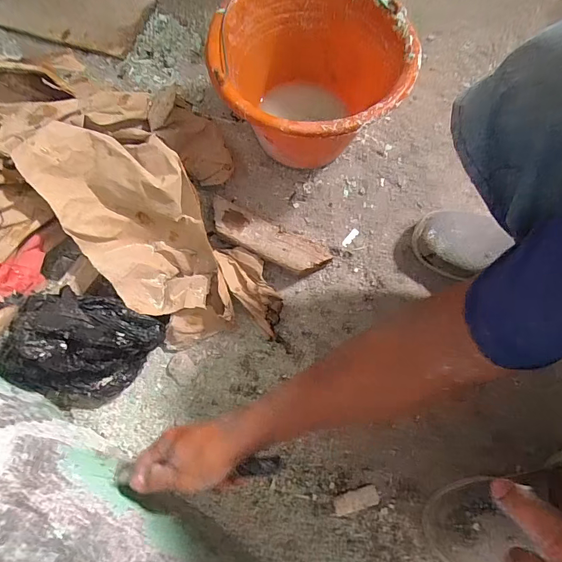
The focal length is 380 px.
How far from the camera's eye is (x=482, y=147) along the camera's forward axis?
287mm

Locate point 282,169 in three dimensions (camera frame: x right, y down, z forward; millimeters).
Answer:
(2, -179, 597)

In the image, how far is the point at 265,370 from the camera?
20.73 inches

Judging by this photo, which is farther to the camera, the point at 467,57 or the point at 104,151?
the point at 467,57

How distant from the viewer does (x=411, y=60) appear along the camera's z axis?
17.42 inches

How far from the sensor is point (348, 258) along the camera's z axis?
564 millimetres

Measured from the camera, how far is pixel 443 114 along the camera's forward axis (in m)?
0.61

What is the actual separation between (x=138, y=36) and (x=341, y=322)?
0.60m

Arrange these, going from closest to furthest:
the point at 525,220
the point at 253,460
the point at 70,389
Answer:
the point at 525,220 → the point at 253,460 → the point at 70,389

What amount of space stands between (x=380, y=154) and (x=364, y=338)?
377 mm

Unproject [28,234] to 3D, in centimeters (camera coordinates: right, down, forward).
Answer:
(-29.6, -5.5, 43.4)

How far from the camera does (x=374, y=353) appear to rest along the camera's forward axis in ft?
1.09

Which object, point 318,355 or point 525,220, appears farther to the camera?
point 318,355

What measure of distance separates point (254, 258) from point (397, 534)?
0.41m

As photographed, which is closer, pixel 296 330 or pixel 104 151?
pixel 104 151

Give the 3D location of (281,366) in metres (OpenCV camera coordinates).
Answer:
(0.000, 0.120, 0.529)

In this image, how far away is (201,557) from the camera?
39.6 centimetres

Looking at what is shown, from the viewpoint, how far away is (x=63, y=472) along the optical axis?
1.215ft

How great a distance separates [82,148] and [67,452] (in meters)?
0.34

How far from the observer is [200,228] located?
48.1 centimetres

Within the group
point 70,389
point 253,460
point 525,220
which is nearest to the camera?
point 525,220

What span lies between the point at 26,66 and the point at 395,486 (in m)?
0.73

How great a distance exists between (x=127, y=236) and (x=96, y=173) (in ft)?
0.28
